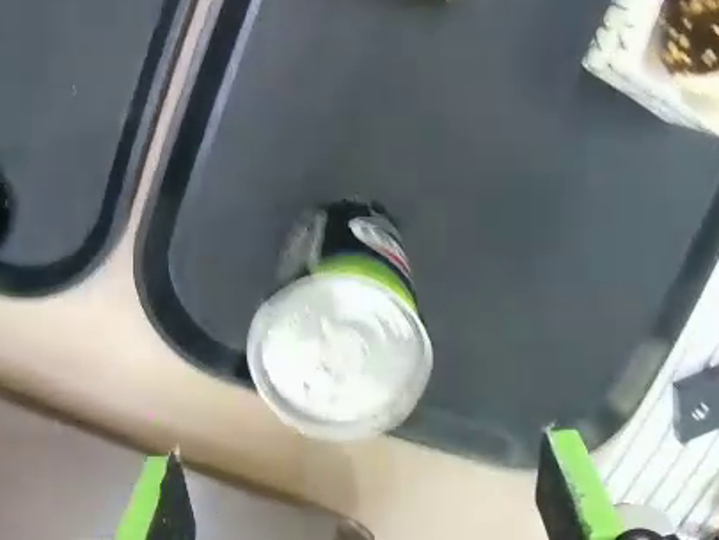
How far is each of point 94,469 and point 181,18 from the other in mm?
243

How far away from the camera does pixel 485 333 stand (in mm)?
308

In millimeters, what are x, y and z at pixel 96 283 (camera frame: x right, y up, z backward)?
(-127, -7, -294)

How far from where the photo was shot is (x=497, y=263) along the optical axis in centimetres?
29.6

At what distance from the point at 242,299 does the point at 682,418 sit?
39.9cm

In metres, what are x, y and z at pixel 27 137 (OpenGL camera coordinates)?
(-0.153, 0.061, -0.267)

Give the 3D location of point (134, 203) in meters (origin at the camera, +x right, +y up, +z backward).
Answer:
(-0.103, 0.031, -0.283)

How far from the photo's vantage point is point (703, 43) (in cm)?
20.6

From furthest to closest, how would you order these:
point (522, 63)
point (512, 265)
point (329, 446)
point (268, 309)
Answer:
1. point (329, 446)
2. point (512, 265)
3. point (522, 63)
4. point (268, 309)

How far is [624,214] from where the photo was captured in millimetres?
291

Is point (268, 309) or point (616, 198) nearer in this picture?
point (268, 309)

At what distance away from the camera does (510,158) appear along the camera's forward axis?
0.919 feet

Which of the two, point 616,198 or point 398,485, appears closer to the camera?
point 616,198

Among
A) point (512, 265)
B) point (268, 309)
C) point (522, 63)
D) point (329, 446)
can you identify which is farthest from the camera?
point (329, 446)

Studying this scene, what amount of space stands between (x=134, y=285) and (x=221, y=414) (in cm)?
8.0

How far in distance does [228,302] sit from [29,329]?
0.11 meters

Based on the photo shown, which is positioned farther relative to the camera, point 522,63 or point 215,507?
point 215,507

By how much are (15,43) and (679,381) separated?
0.53 meters

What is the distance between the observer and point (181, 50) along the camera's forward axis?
0.26 meters

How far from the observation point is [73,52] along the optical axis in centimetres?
25.6

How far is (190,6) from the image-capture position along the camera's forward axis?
253 mm

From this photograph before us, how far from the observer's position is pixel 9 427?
1.044ft

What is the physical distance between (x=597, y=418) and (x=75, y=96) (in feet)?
1.01
